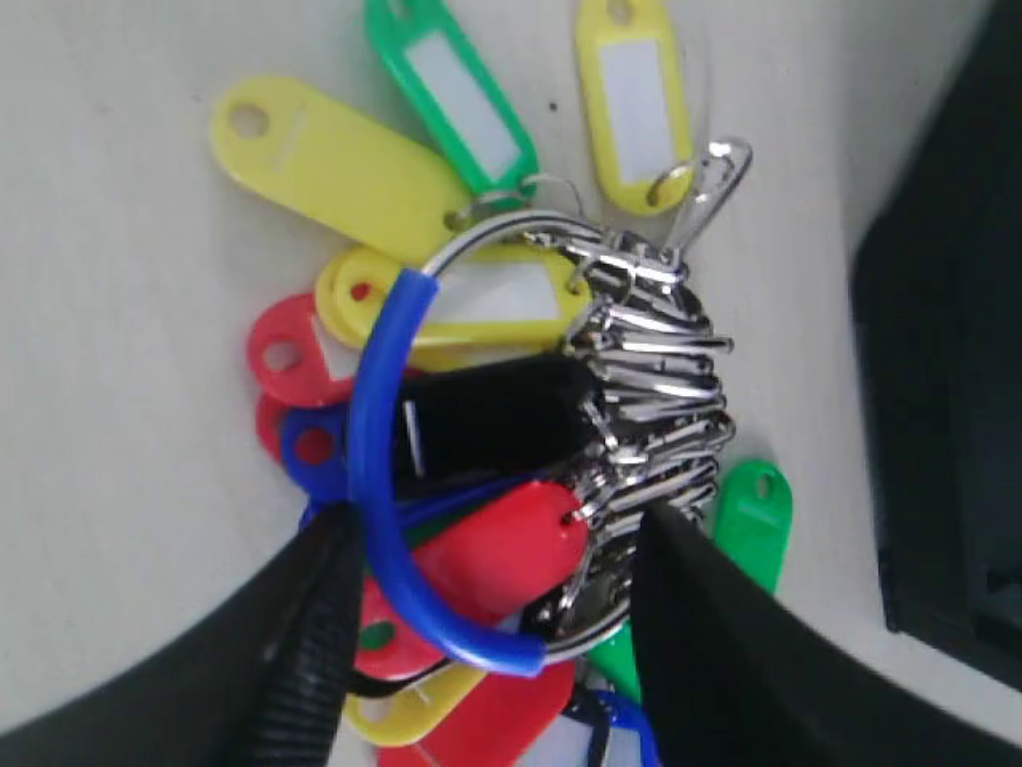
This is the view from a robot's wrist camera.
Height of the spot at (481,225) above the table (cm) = 1.6
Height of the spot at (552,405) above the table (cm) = 2.3
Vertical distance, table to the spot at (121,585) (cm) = 0.0
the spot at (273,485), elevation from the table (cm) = 0.0
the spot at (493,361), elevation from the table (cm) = 1.8
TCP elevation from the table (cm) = 4.1
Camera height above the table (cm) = 14.7
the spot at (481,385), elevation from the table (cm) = 2.2
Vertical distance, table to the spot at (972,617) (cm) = 2.4
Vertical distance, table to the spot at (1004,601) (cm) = 2.5
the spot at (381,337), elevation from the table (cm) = 2.5
